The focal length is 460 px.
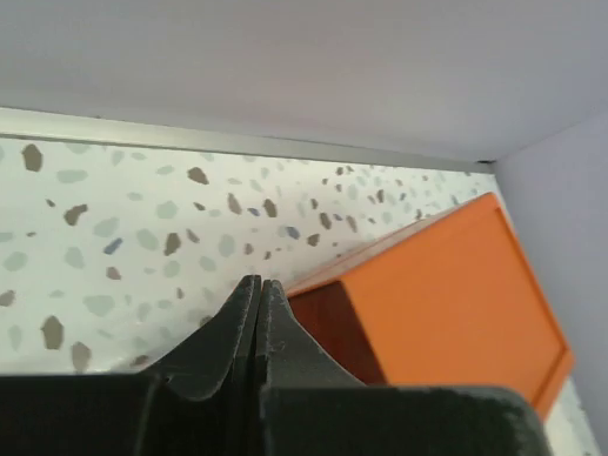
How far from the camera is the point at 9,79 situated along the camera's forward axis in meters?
0.291

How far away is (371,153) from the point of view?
0.592m

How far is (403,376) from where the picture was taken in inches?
9.95

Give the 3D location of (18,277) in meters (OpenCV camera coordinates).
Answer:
(-0.176, 0.031, 0.275)

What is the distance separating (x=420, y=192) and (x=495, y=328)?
30.9cm

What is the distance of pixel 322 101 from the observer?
445 millimetres

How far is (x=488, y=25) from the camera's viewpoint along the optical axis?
1.226 feet

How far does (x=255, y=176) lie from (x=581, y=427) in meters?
0.631

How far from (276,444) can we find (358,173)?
52.3 cm

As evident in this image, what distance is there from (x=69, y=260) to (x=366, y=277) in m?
0.195

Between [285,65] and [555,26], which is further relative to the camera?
[555,26]

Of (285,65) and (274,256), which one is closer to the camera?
(285,65)

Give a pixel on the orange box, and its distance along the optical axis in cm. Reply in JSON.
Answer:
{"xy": [443, 293], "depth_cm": 30.9}

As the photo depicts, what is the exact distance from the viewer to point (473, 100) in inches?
21.12

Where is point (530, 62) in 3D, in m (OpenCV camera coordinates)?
(0.232, -0.169, 0.469)

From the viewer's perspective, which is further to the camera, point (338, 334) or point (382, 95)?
point (382, 95)

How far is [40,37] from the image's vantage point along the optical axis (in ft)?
0.854

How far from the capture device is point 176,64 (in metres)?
0.323
